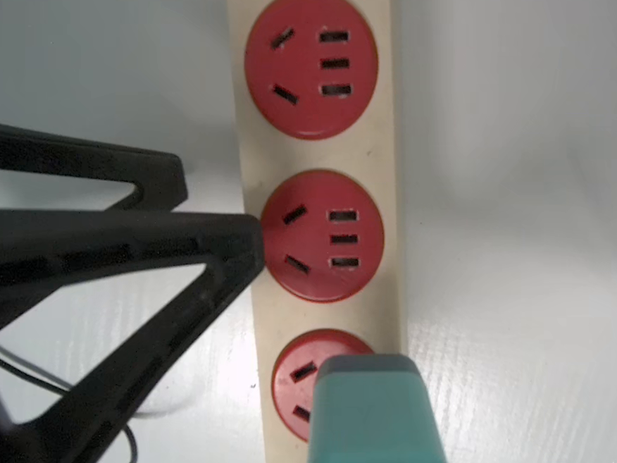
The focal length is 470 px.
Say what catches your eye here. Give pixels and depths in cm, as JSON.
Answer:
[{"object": "teal plug adapter", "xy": [368, 430], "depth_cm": 8.7}]

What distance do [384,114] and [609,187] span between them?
0.262 ft

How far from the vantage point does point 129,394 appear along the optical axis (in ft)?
0.353

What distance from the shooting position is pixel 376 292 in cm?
13.8

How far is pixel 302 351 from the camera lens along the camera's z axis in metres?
0.145

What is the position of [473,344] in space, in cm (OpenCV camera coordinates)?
(6.0, 3.8, 16.2)

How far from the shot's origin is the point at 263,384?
153 millimetres

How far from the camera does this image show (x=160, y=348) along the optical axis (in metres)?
0.112

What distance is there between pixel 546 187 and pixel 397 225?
5.5 cm

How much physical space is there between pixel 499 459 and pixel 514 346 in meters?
0.042

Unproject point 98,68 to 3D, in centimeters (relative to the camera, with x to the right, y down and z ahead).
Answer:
(-7.1, -5.3, 17.8)

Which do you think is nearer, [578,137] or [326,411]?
[326,411]

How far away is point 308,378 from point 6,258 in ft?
0.293

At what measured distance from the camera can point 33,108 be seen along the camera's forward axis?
18.7 centimetres

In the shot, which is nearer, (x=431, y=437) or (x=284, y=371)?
(x=431, y=437)

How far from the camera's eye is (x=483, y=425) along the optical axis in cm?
16.7

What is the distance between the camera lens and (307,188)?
13.7 cm

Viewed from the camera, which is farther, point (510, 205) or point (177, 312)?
point (510, 205)
